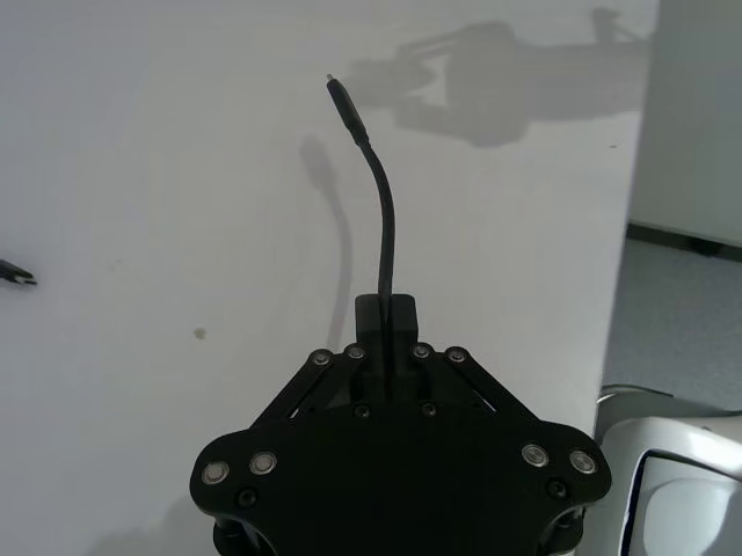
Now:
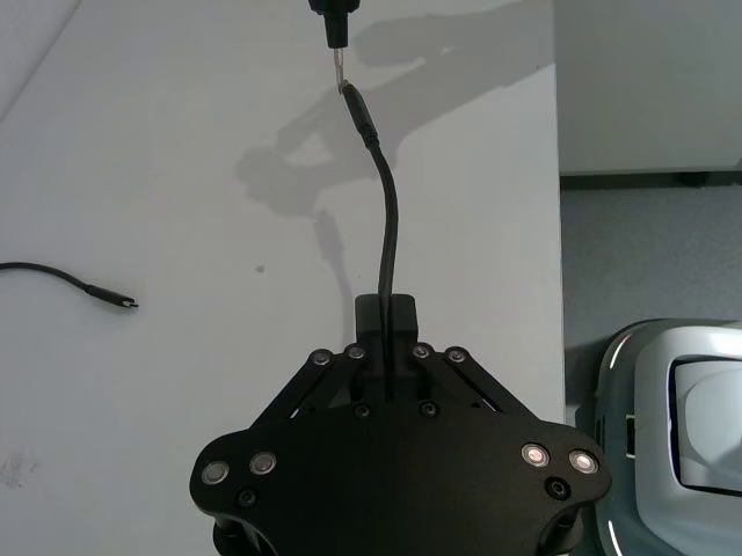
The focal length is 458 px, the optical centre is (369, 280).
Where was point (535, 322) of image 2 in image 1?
hidden
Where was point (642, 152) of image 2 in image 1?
[669, 215]
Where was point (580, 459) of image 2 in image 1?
on the gripper
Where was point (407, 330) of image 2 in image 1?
on the gripper
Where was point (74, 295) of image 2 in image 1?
out of view
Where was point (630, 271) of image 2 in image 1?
[620, 333]
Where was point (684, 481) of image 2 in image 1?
out of view
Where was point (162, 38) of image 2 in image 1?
out of view
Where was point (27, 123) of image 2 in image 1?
out of view
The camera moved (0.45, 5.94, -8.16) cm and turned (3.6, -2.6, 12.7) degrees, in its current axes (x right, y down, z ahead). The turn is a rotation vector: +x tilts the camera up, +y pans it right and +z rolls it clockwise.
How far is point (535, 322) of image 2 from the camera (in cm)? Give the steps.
Match in image 1: hidden, so can't triangulate
Estimated depth ≈ 27.2 cm
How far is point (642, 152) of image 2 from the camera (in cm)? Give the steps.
Match in image 1: (669, 215)
Lens distortion: small
With the camera's turn undone = (669, 215) rotated by (-3.6, 2.6, -12.7) degrees = (677, 175)
Parallax in x = 677 − 642 = 35 px
Pixels from centre = 677 − 369 = 308 px
Depth = (focal length × move right − pixels from centre × move ahead) / parallax = (458 × 0.45 − 308 × (-8.16)) / 35 = (206.1 − (-2513.28)) / 35 = 2719.38 / 35 = 77.7 cm
